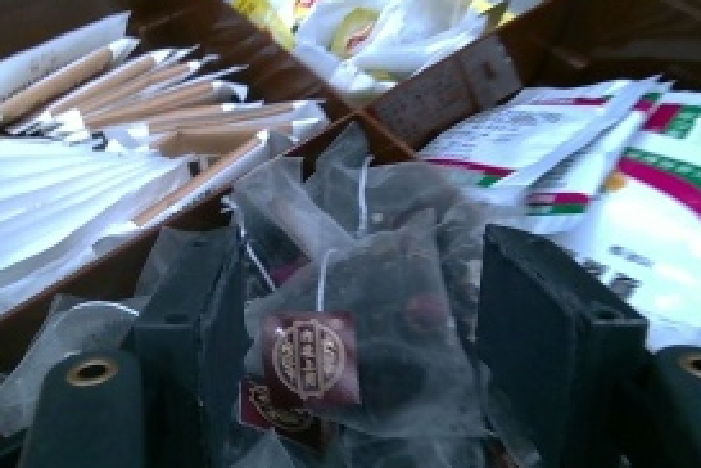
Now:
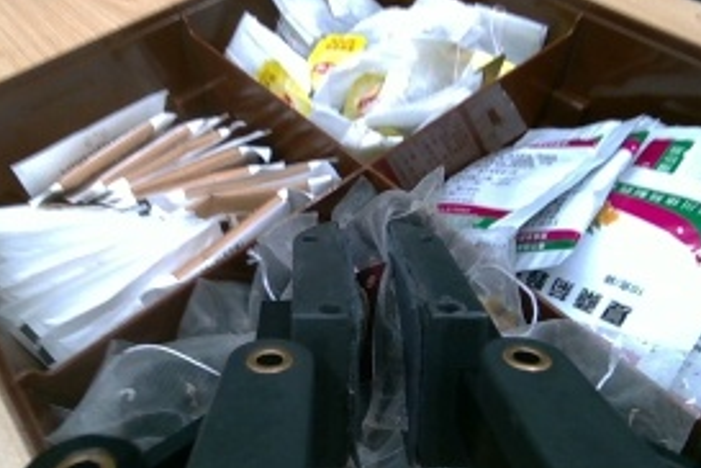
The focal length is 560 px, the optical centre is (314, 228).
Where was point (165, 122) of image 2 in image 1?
[126, 48]
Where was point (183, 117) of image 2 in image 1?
[147, 45]
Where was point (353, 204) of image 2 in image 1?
[341, 152]
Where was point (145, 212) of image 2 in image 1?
[100, 147]
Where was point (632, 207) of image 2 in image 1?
[642, 173]
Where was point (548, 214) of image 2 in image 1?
[553, 176]
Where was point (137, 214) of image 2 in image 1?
[90, 149]
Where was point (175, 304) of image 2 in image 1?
[135, 255]
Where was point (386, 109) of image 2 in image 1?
[379, 50]
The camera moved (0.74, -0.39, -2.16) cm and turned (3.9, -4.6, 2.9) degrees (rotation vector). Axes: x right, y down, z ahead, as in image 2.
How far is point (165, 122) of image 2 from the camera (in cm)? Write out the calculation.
Same point in image 1: (126, 48)
Lens distortion: small
Corrected for the turn = (126, 48) rotated by (-3.9, 4.6, -2.9) degrees = (170, 101)
Shift in y = 101 - 122 = -21 px
Pixels from centre = 101 - 228 = -127 px
Depth = (focal length * move down - pixels from centre * move ahead) / shift = (560 * (-0.39) - (-127) * (-2.16)) / (-21) = (-218.4 - 274.32) / (-21) = -492.72 / (-21) = 23.5 cm
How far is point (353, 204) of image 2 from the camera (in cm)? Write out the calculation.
Same point in image 1: (341, 152)
Lens distortion: small
Corrected for the turn = (341, 152) rotated by (-3.9, 4.6, -2.9) degrees = (383, 188)
Shift in x = 383 - 353 = 30 px
Pixels from centre = 383 - 314 = 69 px
Depth = (focal length * move right - pixels from centre * move ahead) / shift = (560 * 0.74 - 69 * (-2.16)) / 30 = (414.4 - (-149.04)) / 30 = 563.44 / 30 = 18.8 cm
